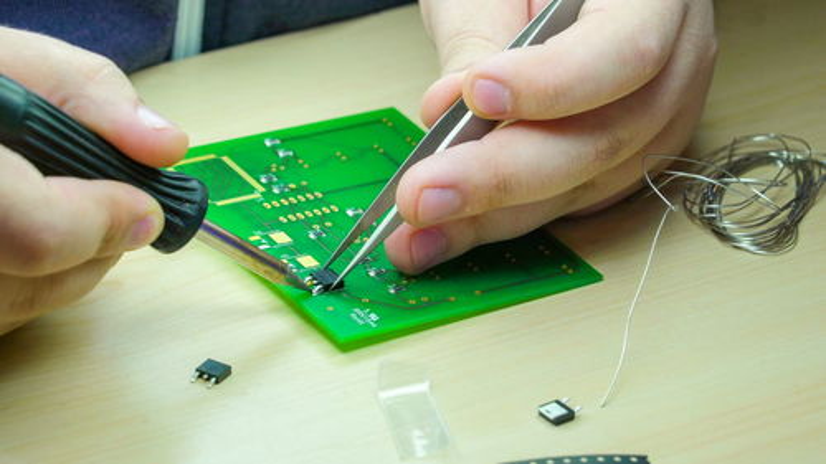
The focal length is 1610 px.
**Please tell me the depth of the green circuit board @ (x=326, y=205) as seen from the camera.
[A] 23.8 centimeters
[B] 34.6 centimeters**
B

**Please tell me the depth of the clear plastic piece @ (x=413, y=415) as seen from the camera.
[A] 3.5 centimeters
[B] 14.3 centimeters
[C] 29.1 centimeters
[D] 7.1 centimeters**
C

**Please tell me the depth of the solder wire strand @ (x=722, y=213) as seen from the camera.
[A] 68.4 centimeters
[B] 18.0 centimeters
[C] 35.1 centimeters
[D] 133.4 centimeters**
C

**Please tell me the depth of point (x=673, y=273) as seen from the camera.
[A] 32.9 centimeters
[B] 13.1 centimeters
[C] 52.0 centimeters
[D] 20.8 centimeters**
A

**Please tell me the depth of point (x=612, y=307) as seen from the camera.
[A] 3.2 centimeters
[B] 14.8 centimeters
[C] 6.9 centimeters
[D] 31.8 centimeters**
D

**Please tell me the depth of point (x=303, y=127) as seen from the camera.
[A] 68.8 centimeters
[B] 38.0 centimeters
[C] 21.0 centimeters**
B

